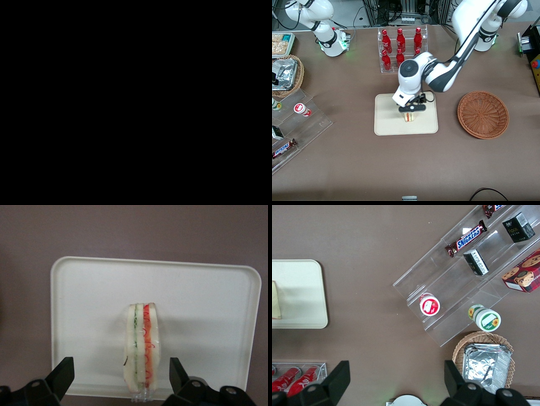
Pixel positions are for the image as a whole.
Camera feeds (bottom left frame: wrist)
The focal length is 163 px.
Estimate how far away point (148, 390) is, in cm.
25.9
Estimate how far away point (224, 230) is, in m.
0.29
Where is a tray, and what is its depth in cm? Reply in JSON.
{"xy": [83, 310], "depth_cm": 30.9}
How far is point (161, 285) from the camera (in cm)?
30.2
